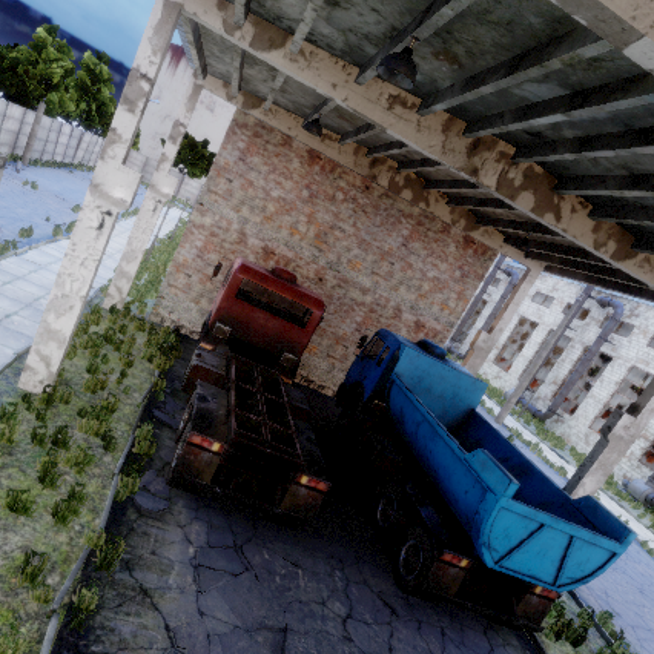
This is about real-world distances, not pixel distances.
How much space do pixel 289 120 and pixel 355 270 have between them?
216 inches

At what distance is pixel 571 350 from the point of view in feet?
133

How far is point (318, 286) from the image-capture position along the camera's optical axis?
59.1 ft

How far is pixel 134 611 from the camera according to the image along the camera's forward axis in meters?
6.06

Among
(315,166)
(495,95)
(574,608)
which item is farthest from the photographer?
(315,166)

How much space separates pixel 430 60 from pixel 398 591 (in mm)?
9291

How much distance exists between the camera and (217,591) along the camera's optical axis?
23.3ft

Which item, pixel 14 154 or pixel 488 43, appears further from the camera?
pixel 14 154

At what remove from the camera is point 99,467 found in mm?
8363

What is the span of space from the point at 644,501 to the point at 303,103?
28.9 metres

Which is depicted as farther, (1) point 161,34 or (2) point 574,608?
(2) point 574,608

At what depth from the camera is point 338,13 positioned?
287 inches

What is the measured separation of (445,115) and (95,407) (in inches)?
345

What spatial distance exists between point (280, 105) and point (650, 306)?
31.9m

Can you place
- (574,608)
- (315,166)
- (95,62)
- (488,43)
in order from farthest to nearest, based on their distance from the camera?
(95,62), (315,166), (574,608), (488,43)

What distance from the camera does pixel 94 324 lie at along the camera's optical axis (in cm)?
1398

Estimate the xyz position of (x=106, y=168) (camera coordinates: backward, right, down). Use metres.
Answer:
(-8.69, -3.98, -2.83)

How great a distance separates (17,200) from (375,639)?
25991mm

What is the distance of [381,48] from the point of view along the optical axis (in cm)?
790

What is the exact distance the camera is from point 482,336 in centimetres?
1895

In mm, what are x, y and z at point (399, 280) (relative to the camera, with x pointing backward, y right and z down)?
(-18545, 2597, -1664)

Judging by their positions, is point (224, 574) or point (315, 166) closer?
point (224, 574)

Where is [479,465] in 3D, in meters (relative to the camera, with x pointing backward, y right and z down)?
(-8.94, 2.70, 2.51)
